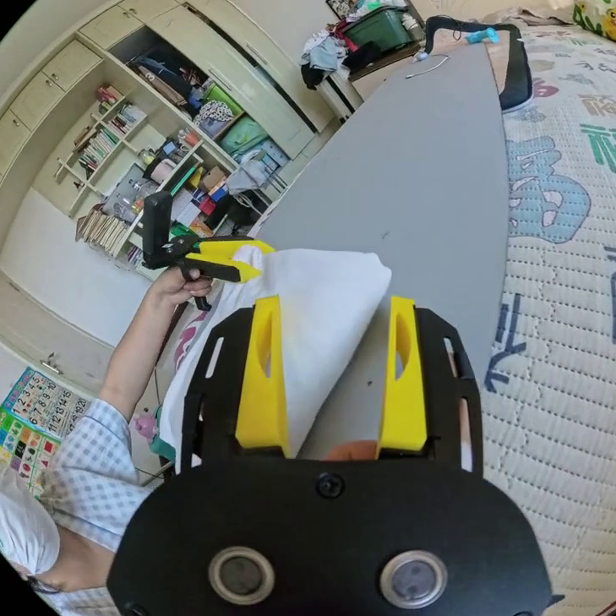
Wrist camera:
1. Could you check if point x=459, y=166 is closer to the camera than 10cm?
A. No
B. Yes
A.
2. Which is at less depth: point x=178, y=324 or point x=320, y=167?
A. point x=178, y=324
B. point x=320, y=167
B.
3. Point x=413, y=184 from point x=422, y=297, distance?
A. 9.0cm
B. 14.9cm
B.
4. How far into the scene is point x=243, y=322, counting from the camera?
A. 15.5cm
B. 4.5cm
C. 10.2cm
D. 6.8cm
C.
